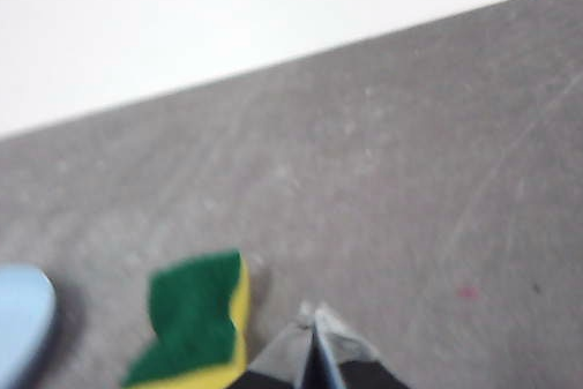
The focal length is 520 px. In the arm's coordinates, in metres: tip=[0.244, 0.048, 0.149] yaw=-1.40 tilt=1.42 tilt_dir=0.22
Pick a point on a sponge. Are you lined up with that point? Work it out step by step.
Sponge: pixel (193, 333)
Going straight down, the gripper lands: below the picture
Gap right in the picture: about -0.102 m
Gap up in the picture: about 0.128 m
Picture right, in the arm's axes = (cos(yaw), sin(yaw)) = (cos(-1.40), sin(-1.40)) = (0.170, -0.985)
Picture up, in the arm's axes = (-sin(yaw), cos(yaw)) = (0.985, 0.170)
Move = gap right * picture right + gap up * picture up = -0.102 * (0.170, -0.985) + 0.128 * (0.985, 0.170) = (0.109, 0.122) m
Target = tip + move = (0.244, 0.048) + (0.109, 0.122) = (0.353, 0.170) m
Length of the move = sqrt(0.109^2 + 0.122^2) = 0.164 m
Lined up (within 0.02 m)? 0.164 >= 0.02, so no
